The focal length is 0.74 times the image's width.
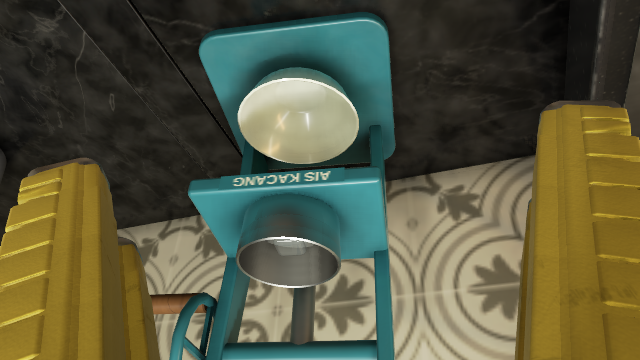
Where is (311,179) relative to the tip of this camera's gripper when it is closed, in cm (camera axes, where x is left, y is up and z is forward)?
(0.9, 0.4, 29.6)

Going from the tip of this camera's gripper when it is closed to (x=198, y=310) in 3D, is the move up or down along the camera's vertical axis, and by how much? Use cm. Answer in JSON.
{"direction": "down", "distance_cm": 13.9}

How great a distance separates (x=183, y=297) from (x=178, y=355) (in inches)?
3.94

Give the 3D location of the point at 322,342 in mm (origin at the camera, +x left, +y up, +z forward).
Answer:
(-2, -161, 475)

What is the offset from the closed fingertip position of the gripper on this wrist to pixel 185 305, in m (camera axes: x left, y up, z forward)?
(0.134, -0.121, 0.329)

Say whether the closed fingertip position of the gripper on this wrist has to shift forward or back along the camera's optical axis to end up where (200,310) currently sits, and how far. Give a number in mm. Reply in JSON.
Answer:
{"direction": "forward", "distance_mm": 379}

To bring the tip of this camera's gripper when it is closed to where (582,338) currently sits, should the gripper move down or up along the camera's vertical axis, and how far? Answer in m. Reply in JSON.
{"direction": "down", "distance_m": 0.019}

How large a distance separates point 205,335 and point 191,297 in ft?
0.162

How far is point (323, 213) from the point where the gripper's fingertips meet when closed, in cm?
30.2

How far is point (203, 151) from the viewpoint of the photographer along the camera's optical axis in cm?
71.4

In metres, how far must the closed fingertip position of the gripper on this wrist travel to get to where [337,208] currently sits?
0.321

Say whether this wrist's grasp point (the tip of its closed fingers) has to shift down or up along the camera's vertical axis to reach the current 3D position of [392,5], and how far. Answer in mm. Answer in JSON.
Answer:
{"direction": "up", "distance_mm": 190}

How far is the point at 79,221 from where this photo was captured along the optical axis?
111 mm

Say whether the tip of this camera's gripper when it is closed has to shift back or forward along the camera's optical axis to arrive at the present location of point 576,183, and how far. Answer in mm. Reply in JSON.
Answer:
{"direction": "back", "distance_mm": 49}

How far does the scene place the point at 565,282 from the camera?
77mm

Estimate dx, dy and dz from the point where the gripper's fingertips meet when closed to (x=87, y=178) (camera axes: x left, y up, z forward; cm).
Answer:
(6.3, 0.4, -1.8)

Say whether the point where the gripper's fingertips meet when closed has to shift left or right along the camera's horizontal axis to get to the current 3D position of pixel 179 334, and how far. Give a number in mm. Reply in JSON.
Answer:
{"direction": "left", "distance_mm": 131}

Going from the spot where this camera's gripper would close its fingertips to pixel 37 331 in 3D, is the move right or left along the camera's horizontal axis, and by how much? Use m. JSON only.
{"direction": "left", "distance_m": 0.049}

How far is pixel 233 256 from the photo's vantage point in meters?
0.551

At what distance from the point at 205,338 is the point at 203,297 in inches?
1.76
